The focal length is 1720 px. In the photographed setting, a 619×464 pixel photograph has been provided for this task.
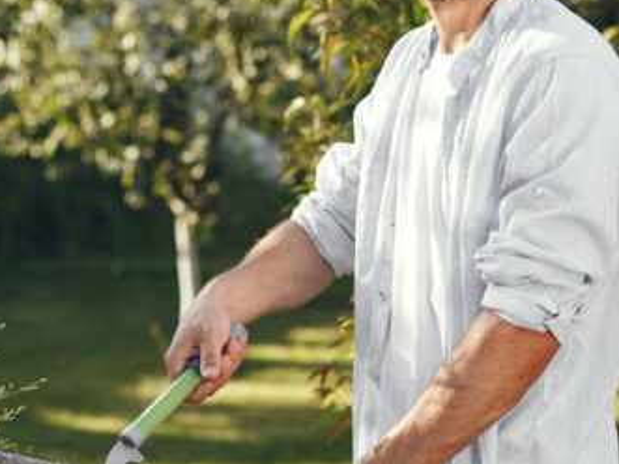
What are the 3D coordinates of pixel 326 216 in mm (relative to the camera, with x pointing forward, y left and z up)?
(3108, -30, 29)

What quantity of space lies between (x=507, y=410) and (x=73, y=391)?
41.3 feet

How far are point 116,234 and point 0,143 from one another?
10256 millimetres

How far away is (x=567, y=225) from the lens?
8.10 ft

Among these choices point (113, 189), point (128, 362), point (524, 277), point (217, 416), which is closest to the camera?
point (524, 277)

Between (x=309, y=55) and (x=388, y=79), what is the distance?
317 centimetres

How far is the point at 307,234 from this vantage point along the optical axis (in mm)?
3104

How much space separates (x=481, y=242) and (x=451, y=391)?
10.6 inches

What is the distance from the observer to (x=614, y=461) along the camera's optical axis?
8.69ft

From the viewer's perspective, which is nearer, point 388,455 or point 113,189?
point 388,455

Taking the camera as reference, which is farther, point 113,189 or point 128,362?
point 113,189

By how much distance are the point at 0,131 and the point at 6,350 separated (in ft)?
10.2

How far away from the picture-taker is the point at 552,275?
2.45 meters

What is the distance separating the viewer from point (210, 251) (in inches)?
984

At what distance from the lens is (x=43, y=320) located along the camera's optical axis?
19.6 meters

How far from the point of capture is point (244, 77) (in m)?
12.6

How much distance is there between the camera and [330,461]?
11.4 m

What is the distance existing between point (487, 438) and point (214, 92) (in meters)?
12.2

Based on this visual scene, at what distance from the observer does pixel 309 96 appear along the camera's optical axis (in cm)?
508

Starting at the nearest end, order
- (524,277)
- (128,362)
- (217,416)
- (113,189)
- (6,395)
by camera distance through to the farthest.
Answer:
(524,277), (6,395), (217,416), (128,362), (113,189)

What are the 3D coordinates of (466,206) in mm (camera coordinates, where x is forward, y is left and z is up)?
(2625, -239, 39)

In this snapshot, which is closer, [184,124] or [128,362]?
[184,124]

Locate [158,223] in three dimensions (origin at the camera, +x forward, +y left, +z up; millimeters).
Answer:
(26638, 2353, 130)
